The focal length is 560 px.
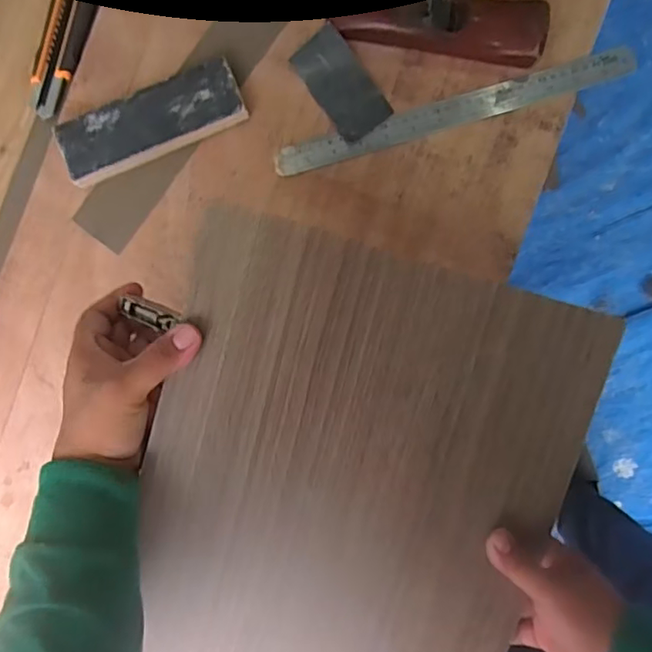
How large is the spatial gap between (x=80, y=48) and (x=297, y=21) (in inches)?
8.39

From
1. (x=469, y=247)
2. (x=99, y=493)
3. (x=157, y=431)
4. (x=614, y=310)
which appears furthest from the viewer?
(x=614, y=310)

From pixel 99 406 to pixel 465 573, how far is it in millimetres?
301

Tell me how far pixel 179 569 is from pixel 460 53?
1.661ft

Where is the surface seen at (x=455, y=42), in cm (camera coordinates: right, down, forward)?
(12.1, -26.4, 52.5)

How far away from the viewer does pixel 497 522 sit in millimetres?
442

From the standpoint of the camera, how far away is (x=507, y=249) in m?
0.515

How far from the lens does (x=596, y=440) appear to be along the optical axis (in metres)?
1.128

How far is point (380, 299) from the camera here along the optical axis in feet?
1.308

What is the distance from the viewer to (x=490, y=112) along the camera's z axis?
0.522m

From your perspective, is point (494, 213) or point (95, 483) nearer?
point (95, 483)

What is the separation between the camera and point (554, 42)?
0.524 metres

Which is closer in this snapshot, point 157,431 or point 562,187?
point 157,431

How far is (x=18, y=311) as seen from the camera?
0.540 meters

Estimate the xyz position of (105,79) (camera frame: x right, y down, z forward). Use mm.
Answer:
(-215, -240, 551)

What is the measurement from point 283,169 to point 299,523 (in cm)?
31.4

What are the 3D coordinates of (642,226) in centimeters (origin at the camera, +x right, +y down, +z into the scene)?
(64.1, -20.1, 114.5)

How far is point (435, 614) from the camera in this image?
44.8 centimetres

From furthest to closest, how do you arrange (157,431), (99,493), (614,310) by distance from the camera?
(614,310) > (157,431) > (99,493)

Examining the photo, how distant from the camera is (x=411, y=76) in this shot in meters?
0.529

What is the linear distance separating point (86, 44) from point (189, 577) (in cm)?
49.7

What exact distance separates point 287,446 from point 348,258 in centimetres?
14.1

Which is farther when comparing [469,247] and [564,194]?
[564,194]
